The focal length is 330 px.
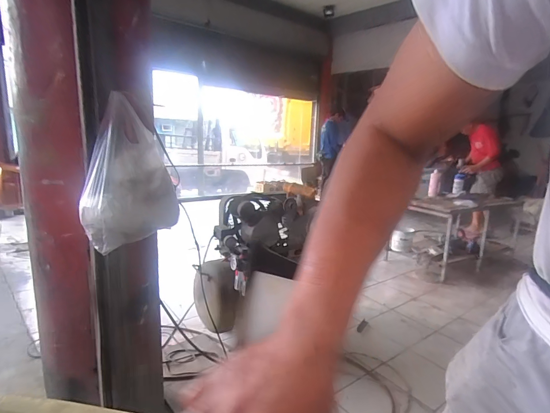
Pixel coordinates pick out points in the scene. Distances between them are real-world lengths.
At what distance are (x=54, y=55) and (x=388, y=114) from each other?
91.2 cm

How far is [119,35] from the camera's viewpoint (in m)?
0.990

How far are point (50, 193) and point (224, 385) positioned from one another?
2.967 feet

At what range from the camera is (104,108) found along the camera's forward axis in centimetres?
85.5

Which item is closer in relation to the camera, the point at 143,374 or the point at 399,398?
the point at 143,374

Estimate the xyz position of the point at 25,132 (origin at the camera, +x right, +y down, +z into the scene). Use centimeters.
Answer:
(-68.1, -20.2, 89.5)

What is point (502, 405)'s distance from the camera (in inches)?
17.01

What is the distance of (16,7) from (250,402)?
1.095 metres

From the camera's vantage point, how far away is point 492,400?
441 millimetres

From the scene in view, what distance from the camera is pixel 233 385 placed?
0.253 metres

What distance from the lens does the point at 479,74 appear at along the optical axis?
0.770 feet

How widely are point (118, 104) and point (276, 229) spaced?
1129 millimetres

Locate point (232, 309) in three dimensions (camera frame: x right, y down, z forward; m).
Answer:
(-0.201, 0.491, 1.558)

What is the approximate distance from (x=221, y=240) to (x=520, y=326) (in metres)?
1.395

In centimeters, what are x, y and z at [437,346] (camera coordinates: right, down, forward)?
(97.8, 84.2, 197.1)

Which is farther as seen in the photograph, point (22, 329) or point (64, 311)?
point (22, 329)

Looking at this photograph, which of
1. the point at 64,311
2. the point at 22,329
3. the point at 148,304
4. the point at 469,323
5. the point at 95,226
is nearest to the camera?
the point at 95,226

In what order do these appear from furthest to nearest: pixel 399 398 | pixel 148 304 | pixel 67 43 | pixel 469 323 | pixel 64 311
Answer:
pixel 469 323
pixel 399 398
pixel 148 304
pixel 64 311
pixel 67 43

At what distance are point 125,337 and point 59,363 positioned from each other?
191 millimetres

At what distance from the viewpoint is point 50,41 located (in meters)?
0.846

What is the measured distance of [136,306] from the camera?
43.65 inches

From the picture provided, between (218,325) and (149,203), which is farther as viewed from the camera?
(218,325)

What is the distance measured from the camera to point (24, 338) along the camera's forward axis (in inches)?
73.87
